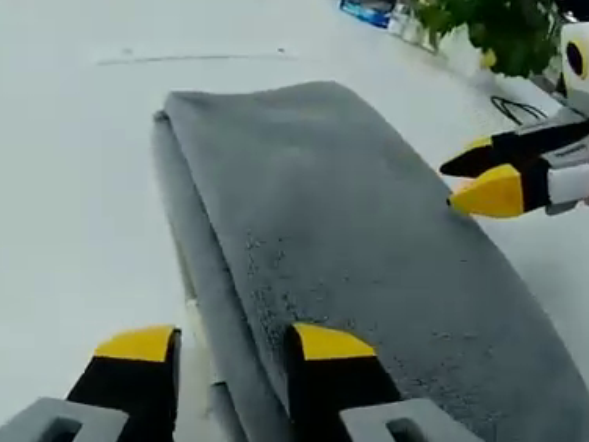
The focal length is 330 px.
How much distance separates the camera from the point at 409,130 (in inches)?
12.86

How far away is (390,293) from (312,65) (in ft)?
1.10

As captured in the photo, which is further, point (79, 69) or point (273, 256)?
point (79, 69)

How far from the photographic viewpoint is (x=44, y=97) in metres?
0.21

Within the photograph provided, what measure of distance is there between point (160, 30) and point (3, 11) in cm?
39.9

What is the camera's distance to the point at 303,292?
0.462 feet

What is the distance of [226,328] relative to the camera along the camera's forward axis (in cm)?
13.4

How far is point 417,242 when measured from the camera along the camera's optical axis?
0.18m

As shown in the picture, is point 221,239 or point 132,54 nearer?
point 221,239

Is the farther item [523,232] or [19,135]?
[523,232]

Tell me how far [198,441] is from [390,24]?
91.6 centimetres

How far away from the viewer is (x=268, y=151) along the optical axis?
0.699 ft

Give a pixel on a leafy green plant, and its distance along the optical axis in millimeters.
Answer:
(492, 16), 505 millimeters

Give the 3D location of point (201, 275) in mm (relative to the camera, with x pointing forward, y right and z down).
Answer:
(150, -43, 26)

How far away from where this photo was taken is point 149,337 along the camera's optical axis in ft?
0.31

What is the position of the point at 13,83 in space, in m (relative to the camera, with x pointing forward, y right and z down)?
(0.212, -0.266, -0.124)

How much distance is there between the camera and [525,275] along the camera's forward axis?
0.22 m

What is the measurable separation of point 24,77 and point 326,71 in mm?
351
